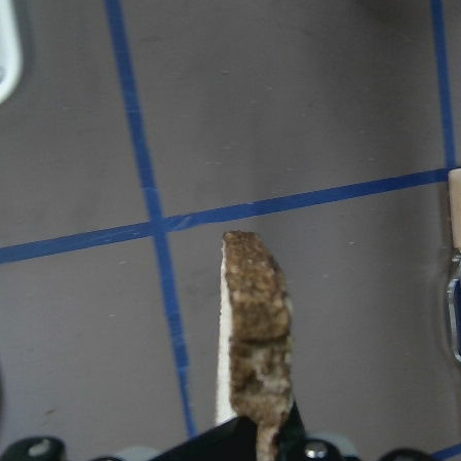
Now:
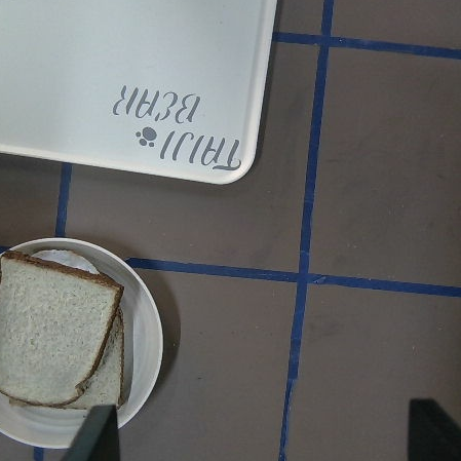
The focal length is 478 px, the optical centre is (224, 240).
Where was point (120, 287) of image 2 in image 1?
out of view
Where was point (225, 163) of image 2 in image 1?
out of view
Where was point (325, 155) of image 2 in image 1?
[140, 33]
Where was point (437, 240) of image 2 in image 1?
[325, 126]
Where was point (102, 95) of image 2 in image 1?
out of view
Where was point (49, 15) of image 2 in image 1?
out of view
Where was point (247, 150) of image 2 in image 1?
[8, 47]
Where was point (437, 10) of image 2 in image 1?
out of view
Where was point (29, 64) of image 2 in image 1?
out of view
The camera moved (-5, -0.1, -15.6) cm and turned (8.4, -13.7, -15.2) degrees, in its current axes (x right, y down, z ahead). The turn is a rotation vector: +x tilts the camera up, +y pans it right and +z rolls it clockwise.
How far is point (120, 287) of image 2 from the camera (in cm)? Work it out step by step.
Match in image 1: out of view, so can't triangulate
Estimated depth ≈ 43.0 cm
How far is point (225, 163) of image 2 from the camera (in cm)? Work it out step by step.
Match in image 1: out of view, so can't triangulate
Estimated depth ≈ 47.3 cm
